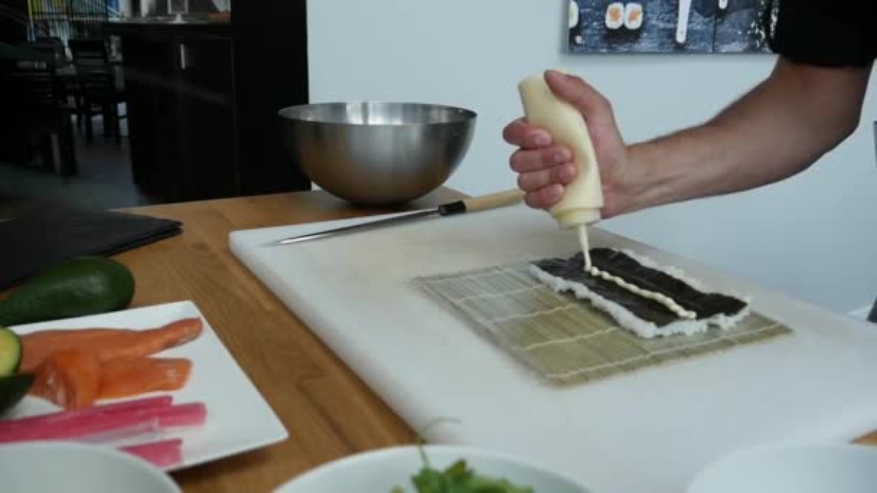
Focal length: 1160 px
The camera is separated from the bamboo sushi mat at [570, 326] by 1.00 meters.
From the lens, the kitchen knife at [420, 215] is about 1.30 meters away.
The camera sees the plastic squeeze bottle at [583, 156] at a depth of 1.06 meters.
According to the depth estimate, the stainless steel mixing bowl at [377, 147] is 1.30 meters from the camera.
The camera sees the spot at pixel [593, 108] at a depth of 1.15 meters.
